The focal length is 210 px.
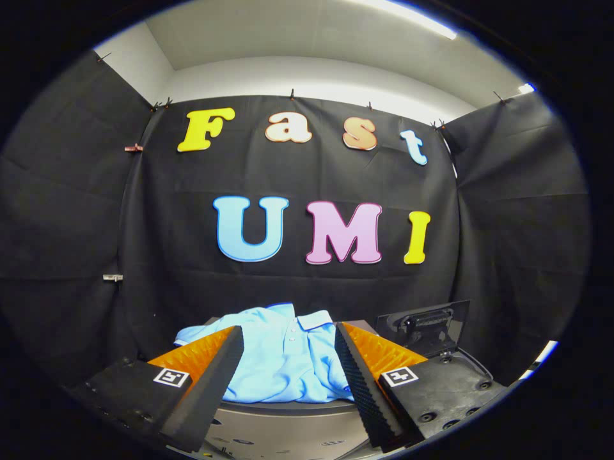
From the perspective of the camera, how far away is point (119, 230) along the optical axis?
2.278 ft

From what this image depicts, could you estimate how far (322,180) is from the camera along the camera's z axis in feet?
3.152

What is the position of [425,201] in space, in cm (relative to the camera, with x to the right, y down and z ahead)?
(67.0, -18.9, 103.8)

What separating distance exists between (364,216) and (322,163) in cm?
35.1

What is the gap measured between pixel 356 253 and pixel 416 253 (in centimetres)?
35.4

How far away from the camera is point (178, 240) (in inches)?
31.36

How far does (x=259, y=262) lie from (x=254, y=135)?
2.289ft

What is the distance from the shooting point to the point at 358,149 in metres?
1.012

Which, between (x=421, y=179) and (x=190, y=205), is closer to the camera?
(x=190, y=205)

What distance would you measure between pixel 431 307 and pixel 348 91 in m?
1.430

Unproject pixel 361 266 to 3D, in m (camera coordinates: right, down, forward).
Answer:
(0.255, 0.191, 0.946)

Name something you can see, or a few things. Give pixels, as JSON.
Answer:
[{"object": "light blue polo shirt", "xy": [286, 358]}]

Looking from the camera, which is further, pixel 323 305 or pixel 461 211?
pixel 461 211

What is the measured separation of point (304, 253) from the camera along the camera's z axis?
916mm

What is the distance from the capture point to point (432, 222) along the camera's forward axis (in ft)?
3.384

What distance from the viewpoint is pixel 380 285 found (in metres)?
0.946

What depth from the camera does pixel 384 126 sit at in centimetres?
106.3

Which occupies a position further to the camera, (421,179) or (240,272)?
(421,179)
